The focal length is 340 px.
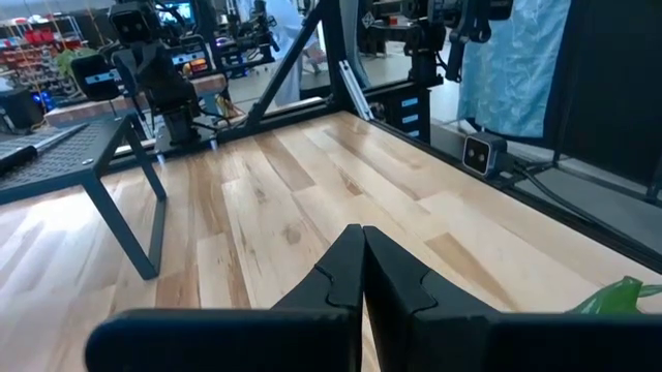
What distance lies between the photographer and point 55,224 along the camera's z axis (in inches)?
20.06

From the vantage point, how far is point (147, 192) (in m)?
0.561

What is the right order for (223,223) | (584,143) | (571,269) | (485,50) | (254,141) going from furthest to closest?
1. (485,50)
2. (584,143)
3. (254,141)
4. (223,223)
5. (571,269)

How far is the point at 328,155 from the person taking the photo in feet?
1.913

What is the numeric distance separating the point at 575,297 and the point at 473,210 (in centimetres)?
13.8

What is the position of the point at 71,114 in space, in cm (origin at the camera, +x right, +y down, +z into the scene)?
(-115.6, -33.3, 146.4)

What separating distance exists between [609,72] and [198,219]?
2005 millimetres

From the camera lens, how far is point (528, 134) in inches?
84.94

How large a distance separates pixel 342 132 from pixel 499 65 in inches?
77.89

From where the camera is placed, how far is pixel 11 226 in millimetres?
523

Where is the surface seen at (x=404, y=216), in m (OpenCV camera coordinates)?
(0.084, 0.032, 0.394)

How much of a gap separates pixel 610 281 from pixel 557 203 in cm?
11.6

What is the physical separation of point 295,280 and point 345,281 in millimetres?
274

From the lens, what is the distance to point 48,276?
1.298 feet

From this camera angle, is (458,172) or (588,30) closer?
(458,172)

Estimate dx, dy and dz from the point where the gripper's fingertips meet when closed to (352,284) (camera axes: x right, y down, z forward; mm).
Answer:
(-6, 0, -42)

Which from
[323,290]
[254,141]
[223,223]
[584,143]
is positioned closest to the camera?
[323,290]

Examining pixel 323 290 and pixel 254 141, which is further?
pixel 254 141

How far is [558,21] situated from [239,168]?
1.981 metres

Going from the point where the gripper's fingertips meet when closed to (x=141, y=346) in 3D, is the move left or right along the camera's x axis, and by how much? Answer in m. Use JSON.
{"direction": "left", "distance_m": 0.031}

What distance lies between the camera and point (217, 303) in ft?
1.044

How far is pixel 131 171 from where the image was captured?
661mm

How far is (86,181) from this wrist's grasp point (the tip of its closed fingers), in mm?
299

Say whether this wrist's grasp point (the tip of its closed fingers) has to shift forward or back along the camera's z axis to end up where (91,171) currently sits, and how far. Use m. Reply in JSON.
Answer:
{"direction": "forward", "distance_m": 0.187}

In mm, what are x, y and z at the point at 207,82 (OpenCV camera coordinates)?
(-611, -520, 1614)

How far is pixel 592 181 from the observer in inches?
65.55

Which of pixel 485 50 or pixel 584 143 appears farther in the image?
pixel 485 50
